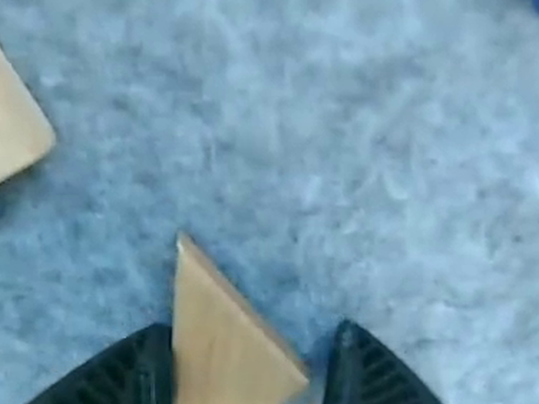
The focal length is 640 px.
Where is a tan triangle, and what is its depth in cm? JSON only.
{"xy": [224, 367], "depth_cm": 10.9}
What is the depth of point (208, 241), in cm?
11.0
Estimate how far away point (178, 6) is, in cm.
9.3
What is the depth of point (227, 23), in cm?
9.4
